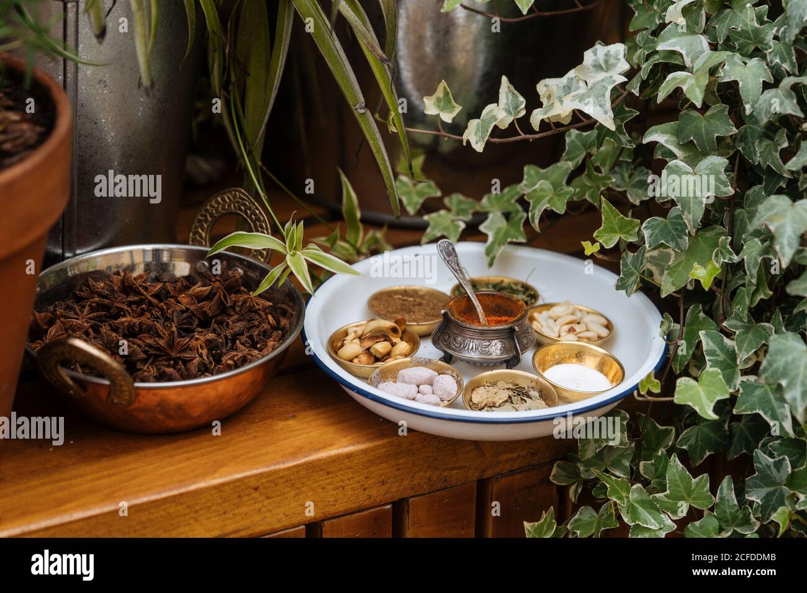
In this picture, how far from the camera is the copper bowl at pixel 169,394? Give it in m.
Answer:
Somewhere near 0.851 m.
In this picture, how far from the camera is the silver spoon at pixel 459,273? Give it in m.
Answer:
Somewhere near 1.018 m.
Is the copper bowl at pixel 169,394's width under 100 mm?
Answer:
no
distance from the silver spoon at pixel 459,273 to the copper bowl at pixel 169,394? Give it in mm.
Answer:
Roughly 274 mm.
